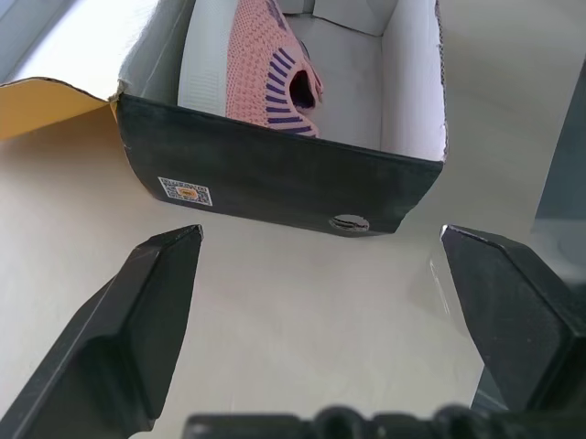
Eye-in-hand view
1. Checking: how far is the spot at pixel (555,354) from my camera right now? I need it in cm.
6.0
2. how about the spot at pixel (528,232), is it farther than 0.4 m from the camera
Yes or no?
No.
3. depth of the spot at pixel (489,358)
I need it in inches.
3.1
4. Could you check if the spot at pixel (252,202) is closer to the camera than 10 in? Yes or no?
Yes.
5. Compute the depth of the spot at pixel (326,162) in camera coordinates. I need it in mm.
140
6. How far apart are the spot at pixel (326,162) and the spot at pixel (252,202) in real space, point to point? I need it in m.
0.050
